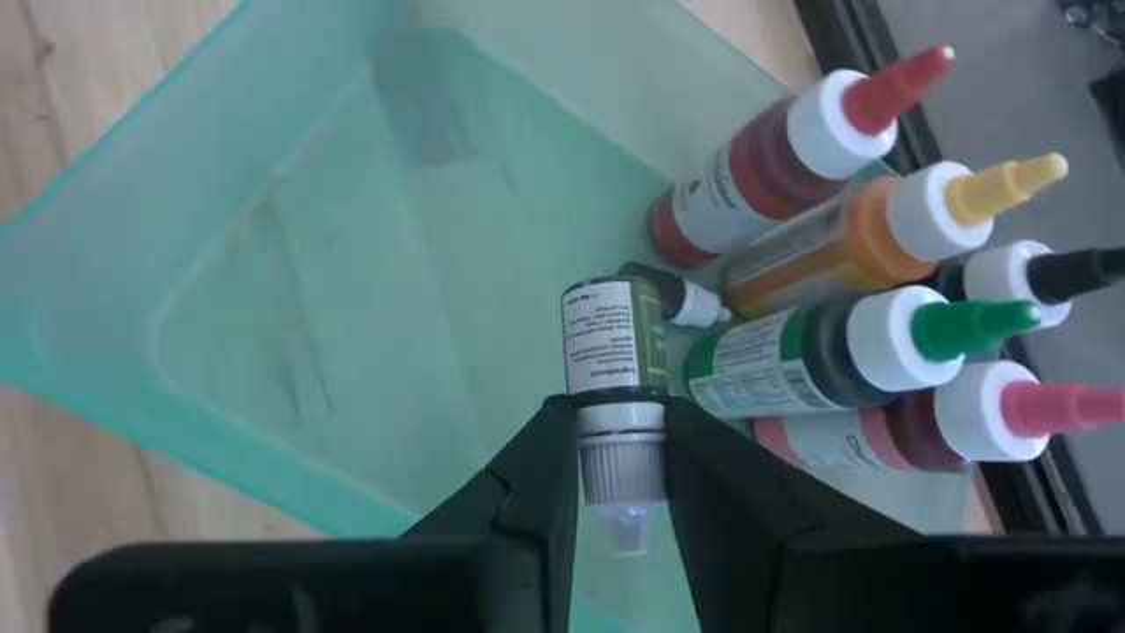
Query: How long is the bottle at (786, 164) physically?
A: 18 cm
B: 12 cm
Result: B
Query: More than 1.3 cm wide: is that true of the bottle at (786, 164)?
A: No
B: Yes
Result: B
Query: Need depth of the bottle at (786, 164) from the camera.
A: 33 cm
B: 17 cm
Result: B
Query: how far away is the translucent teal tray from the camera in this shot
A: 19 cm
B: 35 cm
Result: A
